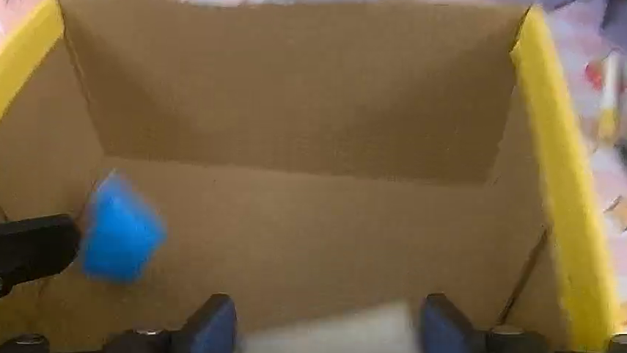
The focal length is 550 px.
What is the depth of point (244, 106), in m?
0.284
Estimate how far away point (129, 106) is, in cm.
29.2
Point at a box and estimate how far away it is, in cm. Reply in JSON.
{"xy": [325, 158], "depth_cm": 30.7}
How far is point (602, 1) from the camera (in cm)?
41.5
